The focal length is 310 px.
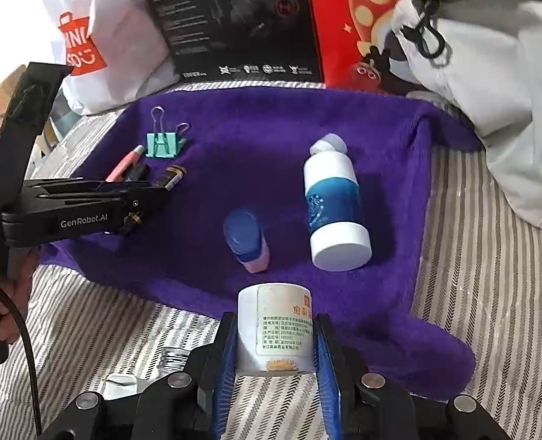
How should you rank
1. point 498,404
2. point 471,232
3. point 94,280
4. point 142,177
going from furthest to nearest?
1. point 142,177
2. point 94,280
3. point 471,232
4. point 498,404

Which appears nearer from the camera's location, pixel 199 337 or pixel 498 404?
pixel 498 404

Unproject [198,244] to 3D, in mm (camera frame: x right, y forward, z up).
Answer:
(-56, 230, -19)

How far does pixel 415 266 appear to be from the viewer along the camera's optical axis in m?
0.150

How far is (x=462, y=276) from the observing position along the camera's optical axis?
0.172m

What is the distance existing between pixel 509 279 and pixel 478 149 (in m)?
0.124

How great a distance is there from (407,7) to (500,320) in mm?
228

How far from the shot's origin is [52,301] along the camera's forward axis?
240mm

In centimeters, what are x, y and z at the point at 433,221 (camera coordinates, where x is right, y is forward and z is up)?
(11.8, 20.1, 0.1)

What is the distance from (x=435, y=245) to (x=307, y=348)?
0.459 ft

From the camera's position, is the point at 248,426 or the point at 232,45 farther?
the point at 232,45

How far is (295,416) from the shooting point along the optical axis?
14.8cm

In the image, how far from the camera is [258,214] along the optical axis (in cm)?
23.2

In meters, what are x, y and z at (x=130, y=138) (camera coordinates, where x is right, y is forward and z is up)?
(-0.168, 0.332, 0.100)

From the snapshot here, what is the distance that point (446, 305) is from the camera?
6.46 inches

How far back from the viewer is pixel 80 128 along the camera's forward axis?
1.465 ft

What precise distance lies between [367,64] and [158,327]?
30.0cm

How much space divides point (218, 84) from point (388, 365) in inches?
15.22

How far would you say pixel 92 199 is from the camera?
171 millimetres

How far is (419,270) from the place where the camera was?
0.183m

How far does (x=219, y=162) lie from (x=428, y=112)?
0.186 meters

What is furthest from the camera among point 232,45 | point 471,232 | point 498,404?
point 232,45

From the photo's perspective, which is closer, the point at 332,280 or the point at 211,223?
the point at 332,280
